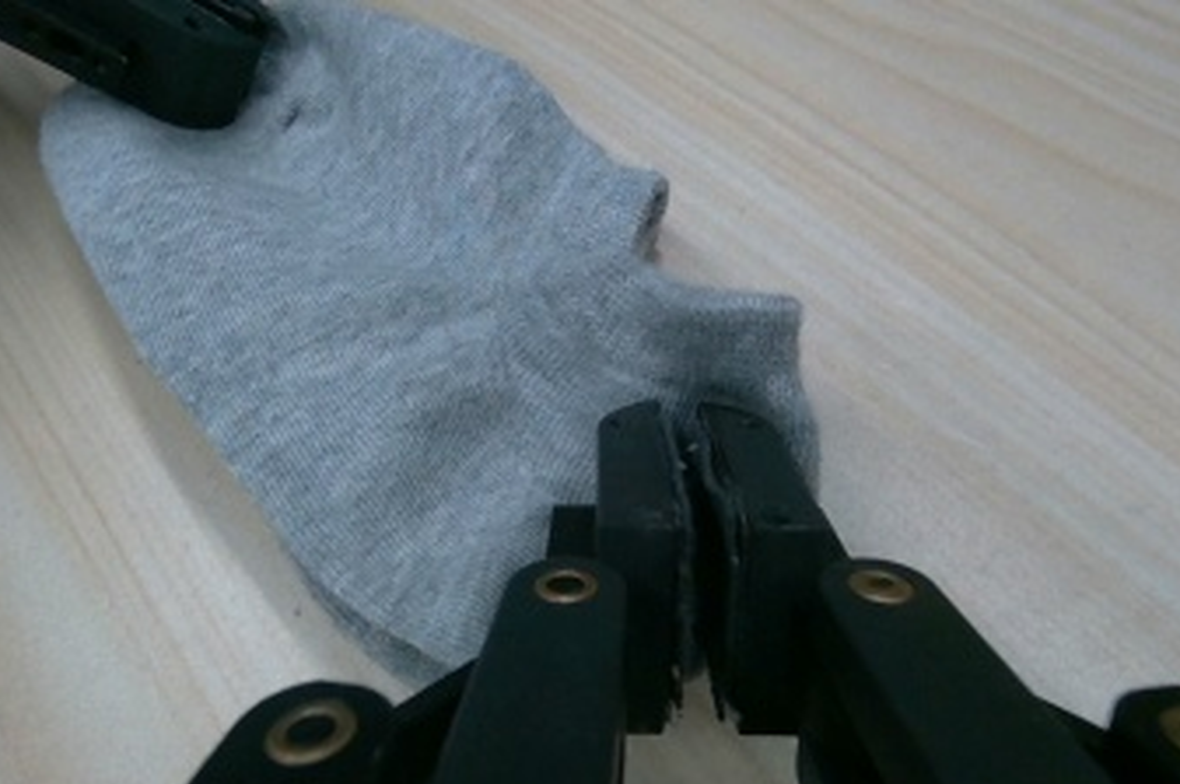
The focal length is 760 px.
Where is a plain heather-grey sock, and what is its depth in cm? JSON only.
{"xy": [397, 306], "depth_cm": 11.1}
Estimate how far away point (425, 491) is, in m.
0.098
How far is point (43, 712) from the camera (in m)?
0.112
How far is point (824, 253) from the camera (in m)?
0.139
